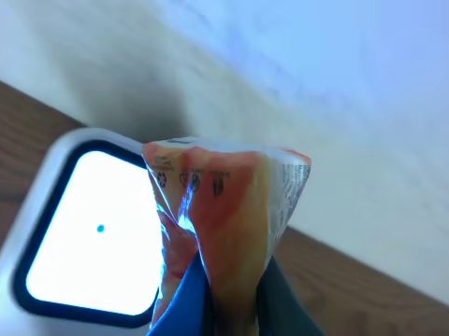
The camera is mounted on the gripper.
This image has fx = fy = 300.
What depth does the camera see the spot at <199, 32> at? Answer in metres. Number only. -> 0.181
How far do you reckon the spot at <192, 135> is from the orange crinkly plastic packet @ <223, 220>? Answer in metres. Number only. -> 0.188
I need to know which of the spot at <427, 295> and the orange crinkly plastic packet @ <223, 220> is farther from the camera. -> spot at <427, 295>
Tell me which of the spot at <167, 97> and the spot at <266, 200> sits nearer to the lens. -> spot at <266, 200>
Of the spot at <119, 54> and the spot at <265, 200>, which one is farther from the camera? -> spot at <119, 54>
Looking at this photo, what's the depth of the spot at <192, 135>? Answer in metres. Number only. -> 0.252
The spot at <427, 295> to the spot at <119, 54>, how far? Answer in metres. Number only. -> 0.580
